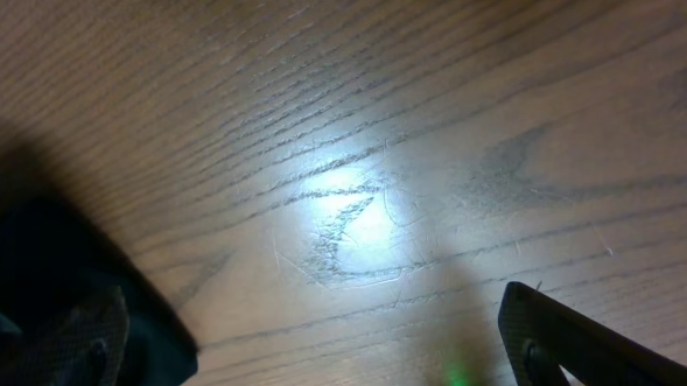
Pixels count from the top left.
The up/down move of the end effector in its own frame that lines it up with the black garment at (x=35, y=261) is 51mm down.
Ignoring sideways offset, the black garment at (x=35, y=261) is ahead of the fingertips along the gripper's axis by 87mm.
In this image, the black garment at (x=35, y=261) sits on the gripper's left.
